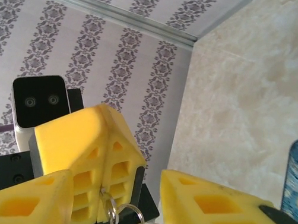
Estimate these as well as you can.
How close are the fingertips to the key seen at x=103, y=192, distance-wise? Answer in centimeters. The fingertips are 2.5 cm from the key seen at x=103, y=192.
